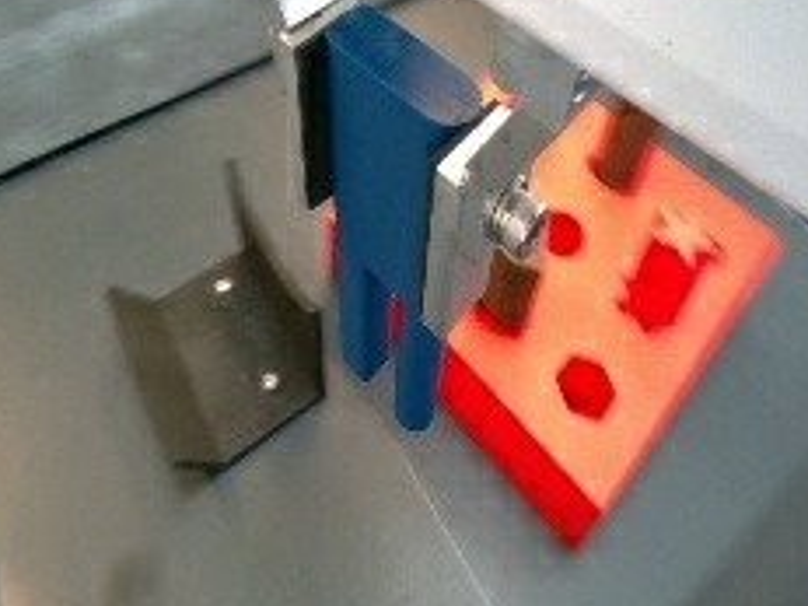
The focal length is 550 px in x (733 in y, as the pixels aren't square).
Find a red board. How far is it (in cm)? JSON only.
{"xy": [641, 285], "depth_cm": 33.6}
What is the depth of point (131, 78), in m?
0.502
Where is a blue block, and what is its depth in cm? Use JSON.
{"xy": [397, 103], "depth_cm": 11.5}
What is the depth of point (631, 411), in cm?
32.1
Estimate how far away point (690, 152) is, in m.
0.500
